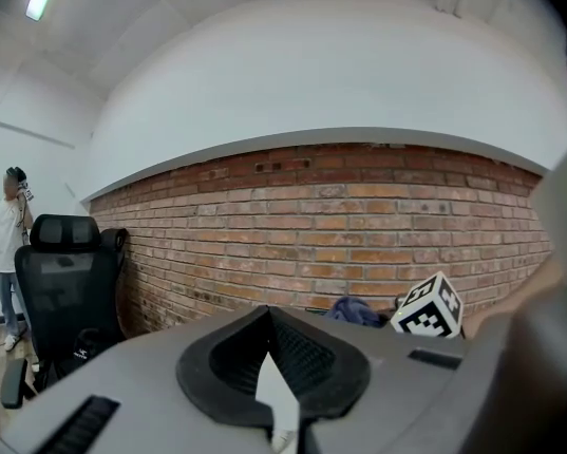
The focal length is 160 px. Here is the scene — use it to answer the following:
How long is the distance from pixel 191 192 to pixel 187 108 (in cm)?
43.4

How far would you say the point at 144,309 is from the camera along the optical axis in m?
0.798

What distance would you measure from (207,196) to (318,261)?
0.573 m

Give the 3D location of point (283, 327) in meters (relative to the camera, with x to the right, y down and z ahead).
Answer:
(0.001, 0.062, 0.089)

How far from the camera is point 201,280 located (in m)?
0.683

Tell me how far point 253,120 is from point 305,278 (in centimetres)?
60.6

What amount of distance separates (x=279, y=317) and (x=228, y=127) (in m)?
0.648

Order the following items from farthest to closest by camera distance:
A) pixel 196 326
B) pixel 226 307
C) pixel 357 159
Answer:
pixel 226 307, pixel 357 159, pixel 196 326

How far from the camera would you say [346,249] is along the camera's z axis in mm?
553

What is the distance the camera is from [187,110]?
1.938ft

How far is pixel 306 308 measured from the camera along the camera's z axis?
1.862 feet

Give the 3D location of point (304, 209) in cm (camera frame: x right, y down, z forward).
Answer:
(8.0, -6.5, 59.6)

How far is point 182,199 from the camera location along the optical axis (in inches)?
29.22

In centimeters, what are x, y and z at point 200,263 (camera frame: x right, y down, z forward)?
(-39.6, 17.6, 69.0)

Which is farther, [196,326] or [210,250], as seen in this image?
[210,250]

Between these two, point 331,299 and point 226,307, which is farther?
point 226,307

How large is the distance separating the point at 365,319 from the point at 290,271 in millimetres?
366

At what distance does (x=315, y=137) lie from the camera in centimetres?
51.2

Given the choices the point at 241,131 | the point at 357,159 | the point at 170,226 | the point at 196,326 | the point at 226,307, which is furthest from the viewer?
the point at 170,226

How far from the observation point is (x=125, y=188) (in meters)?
0.920

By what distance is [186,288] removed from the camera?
70.4 centimetres

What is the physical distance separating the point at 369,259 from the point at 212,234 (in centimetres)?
64.8
